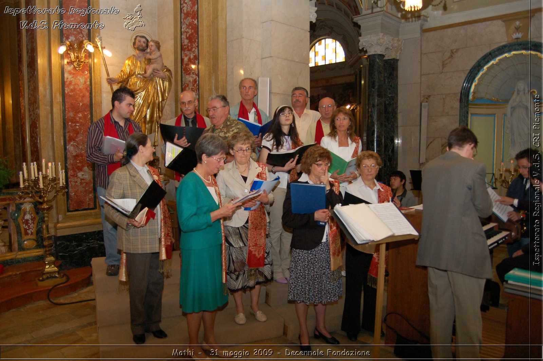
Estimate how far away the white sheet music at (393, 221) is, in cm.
262.5
